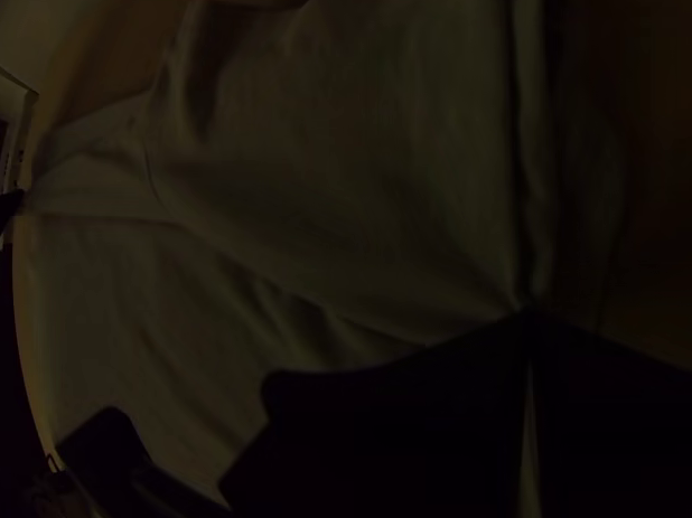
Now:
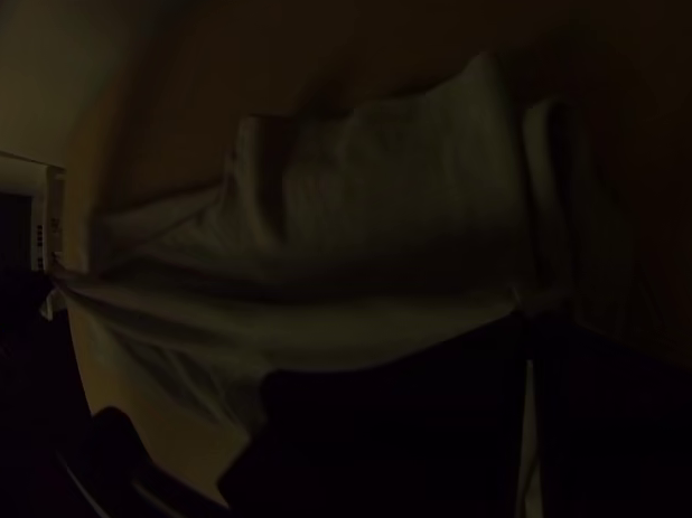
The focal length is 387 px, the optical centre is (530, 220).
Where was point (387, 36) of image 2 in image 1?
out of view
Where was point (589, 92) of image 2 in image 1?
[586, 14]
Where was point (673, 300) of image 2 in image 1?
[671, 266]
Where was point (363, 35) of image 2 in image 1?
out of view
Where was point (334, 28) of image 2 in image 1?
out of view
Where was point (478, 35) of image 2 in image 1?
out of view
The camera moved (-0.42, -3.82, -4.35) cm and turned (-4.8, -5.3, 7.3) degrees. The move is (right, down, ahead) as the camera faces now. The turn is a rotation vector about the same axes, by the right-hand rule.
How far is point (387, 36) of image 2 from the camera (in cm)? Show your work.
Same point in image 1: out of view, so can't triangulate
Depth ≈ 18.8 cm
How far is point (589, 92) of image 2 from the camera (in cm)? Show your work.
Same point in image 1: (586, 14)
Lens distortion: too large to triangulate
Depth ≈ 17.4 cm
